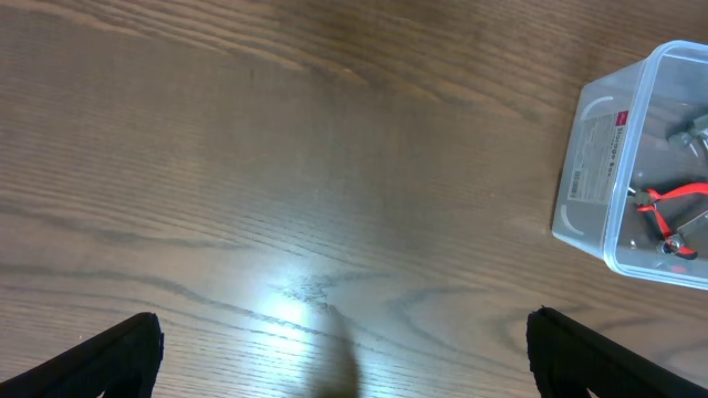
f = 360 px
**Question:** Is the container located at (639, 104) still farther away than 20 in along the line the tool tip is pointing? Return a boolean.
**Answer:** False

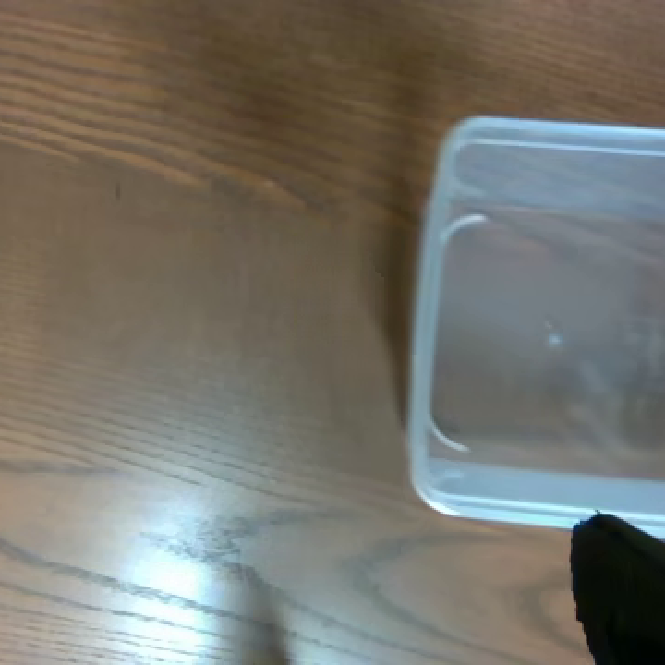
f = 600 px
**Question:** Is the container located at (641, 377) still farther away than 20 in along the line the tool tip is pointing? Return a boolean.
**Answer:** False

